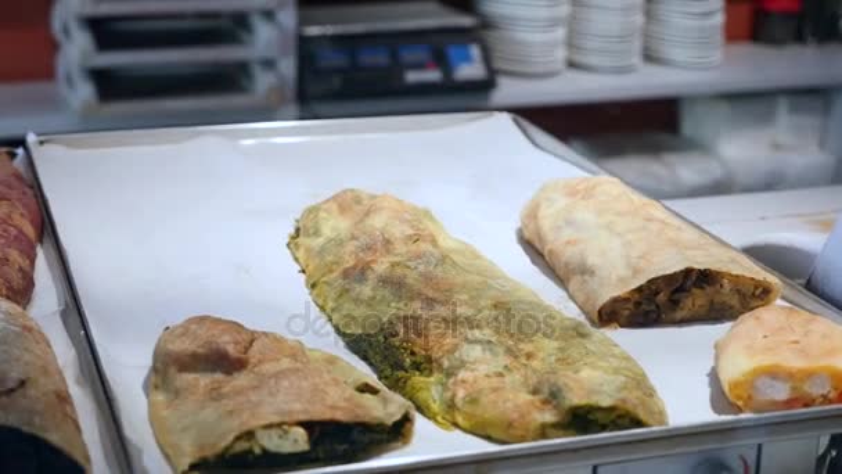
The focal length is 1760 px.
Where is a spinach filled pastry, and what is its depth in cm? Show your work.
Position in the image: (463, 329)
Edge pixels: (297, 226), (662, 423)
Apparent span = √((662 − 297)² + (423 − 226)²) = 415 px
Real span ≈ 29.0 cm
Depth = focal length × real span / apparent span = 1760 × 29.0 / 415 = 123.0 cm
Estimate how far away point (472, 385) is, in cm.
114.7
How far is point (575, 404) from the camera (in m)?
1.11
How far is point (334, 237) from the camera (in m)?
1.42
